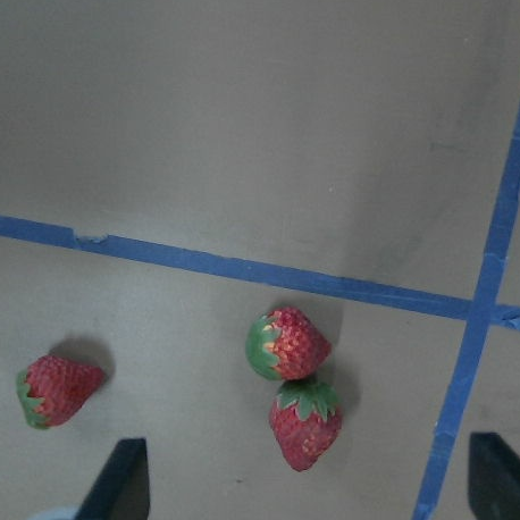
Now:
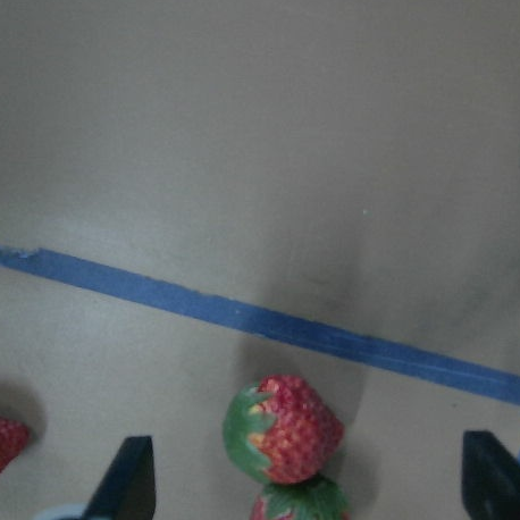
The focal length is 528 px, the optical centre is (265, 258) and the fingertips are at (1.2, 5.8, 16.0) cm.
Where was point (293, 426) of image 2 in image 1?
[293, 335]
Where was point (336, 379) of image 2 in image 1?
[322, 311]
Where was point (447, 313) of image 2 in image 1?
[395, 256]
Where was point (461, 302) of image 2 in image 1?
[403, 247]
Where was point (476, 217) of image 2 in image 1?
[406, 186]
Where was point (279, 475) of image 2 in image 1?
[286, 370]
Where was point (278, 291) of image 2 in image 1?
[276, 250]
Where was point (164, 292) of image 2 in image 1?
[196, 258]
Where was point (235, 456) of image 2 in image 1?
[255, 362]
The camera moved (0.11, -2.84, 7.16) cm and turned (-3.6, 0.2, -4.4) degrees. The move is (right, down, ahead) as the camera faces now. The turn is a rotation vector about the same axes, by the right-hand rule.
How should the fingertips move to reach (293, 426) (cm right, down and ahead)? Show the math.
Same point in image 1: (293, 335)
Lens distortion: small
Without the rotation = (293, 335) rotated by (3.6, -0.2, 4.4) degrees = (286, 303)
Shift in y = 303 − 426 = -123 px
Pixels from centre = 303 − 258 = 45 px
Depth = (focal length × move down − pixels from centre × move ahead) / shift = (528 × (-2.84) − 45 × 7.16) / (-123) = (-1499.52 − 322.2) / (-123) = -1821.72 / (-123) = 14.8 cm
Right of the camera = (x − centre x) × depth / focal length = (293 − 265) × 14.8 / 528 = 0.8 cm
Down from the camera = (y − centre y) × depth / focal length = (426 − 258) × 14.8 / 528 = 4.7 cm
From the fingertips = (right, down, depth) − fingertips = (0.8, 4.7, 14.8) − (1.2, 5.8, 16.0) = (-0.4, -1.1, -1.2) cm
Between the fingers? maybe
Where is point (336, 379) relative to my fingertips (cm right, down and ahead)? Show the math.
Same point in image 1: (322, 311)
Lens distortion: small
Without the rotation = (322, 311) rotated by (3.6, -0.2, 4.4) degrees = (317, 282)
Shift in y = 282 − 379 = -97 px
Pixels from centre = 282 − 258 = 24 px
Depth = (focal length × move down − pixels from centre × move ahead) / shift = (528 × (-2.84) − 24 × 7.16) / (-97) = (-1499.52 − 171.84) / (-97) = -1671.36 / (-97) = 17.2 cm
Right of the camera = (x − centre x) × depth / focal length = (336 − 265) × 17.2 / 528 = 2.3 cm
Down from the camera = (y − centre y) × depth / focal length = (379 − 258) × 17.2 / 528 = 3.9 cm
From the fingertips = (right, down, depth) − fingertips = (2.3, 3.9, 17.2) − (1.2, 5.8, 16.0) = (1.1, -1.9, 1.2) cm
Between the fingers? maybe
